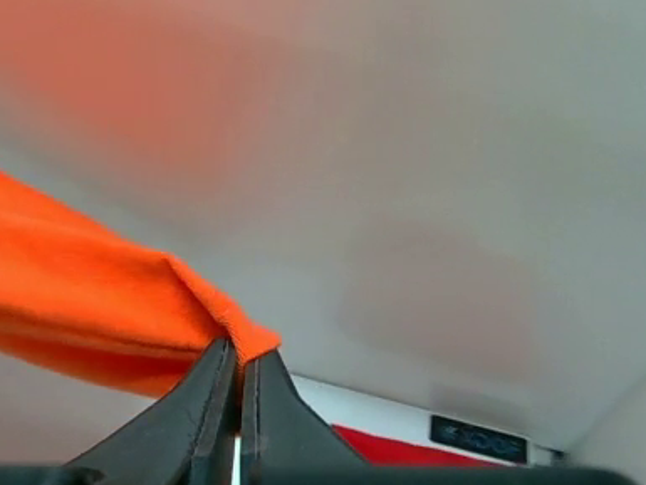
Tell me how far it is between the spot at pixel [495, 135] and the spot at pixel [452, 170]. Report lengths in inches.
1.7
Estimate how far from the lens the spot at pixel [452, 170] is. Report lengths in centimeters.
52.0
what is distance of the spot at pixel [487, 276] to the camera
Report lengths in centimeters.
59.2
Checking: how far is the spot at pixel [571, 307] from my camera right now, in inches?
23.8
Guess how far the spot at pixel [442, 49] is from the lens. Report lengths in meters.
0.457
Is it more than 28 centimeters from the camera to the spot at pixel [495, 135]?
Yes.
